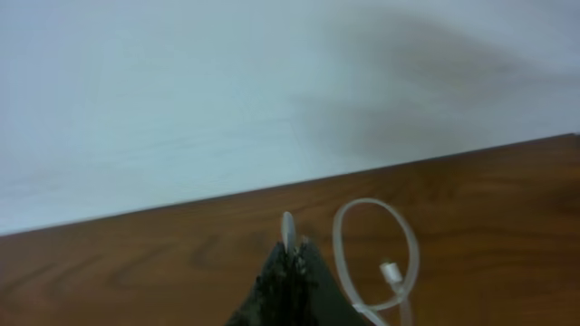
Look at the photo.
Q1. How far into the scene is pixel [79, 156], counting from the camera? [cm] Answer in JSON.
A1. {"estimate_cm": 36.1}

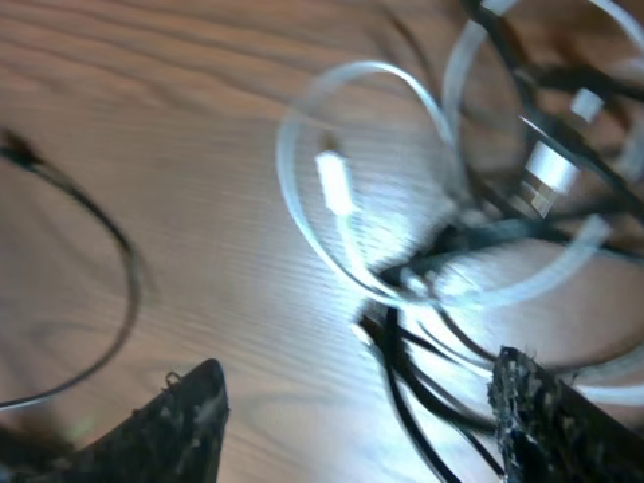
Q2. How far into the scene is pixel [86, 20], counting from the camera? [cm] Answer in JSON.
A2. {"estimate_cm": 24.5}

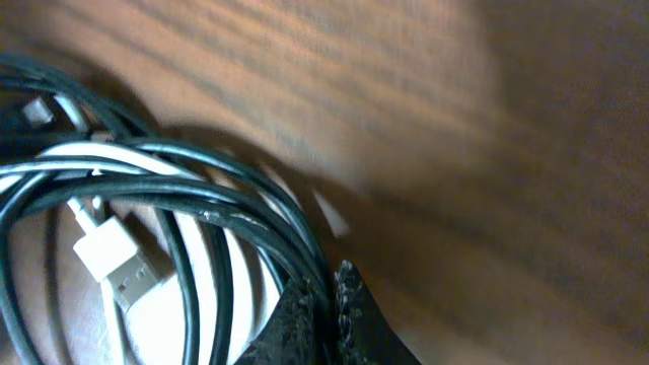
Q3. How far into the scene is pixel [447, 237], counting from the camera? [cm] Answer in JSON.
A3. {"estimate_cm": 9.6}

